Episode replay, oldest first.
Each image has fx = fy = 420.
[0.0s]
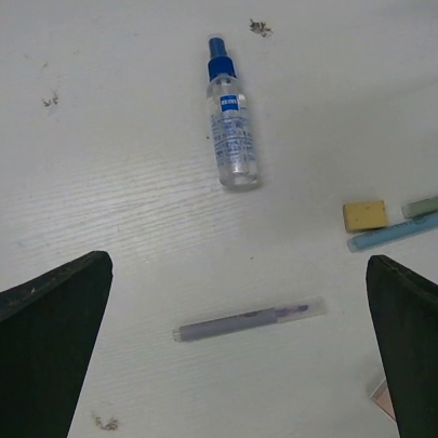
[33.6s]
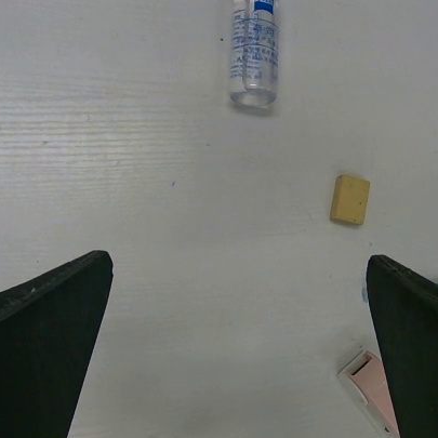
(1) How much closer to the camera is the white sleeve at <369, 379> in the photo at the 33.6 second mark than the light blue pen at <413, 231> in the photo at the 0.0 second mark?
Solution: 7.5 cm
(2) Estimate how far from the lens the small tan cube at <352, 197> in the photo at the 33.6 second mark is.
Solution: 30.0 cm
